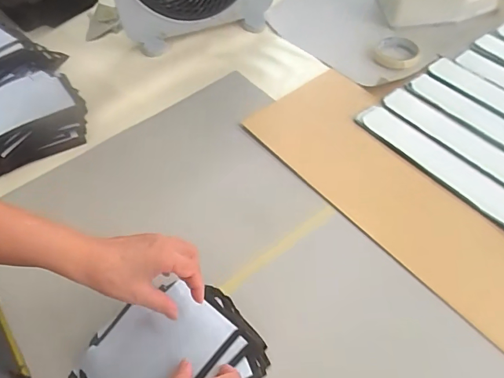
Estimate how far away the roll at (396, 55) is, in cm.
75.5
